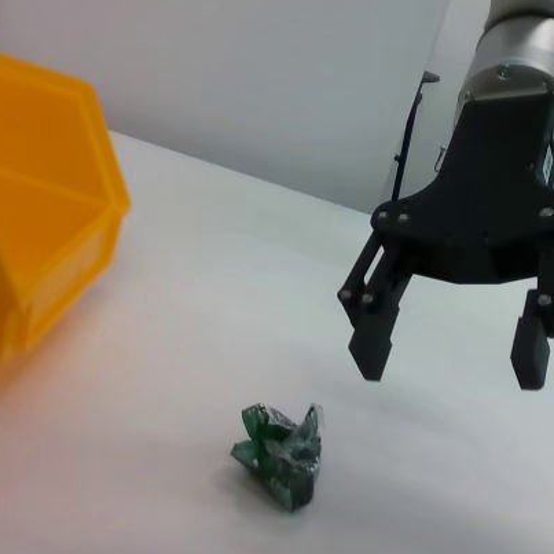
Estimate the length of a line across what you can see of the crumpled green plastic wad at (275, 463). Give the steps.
Physical size ≈ 4.1 cm
Endpoints: (275, 500), (277, 410)
Size in the image = √((277 - 275)² + (500 - 410)²) = 90 px
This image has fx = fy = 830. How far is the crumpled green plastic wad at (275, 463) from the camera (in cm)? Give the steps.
Depth = focal length × physical size / size in the image = 830 × 4.1 / 90 = 37.8 cm
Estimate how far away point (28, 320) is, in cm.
36.7
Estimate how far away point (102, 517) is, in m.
0.338
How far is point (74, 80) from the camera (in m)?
0.457
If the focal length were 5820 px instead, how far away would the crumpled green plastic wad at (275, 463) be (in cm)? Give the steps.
Depth = focal length × physical size / size in the image = 5820 × 4.1 / 90 = 265.1 cm
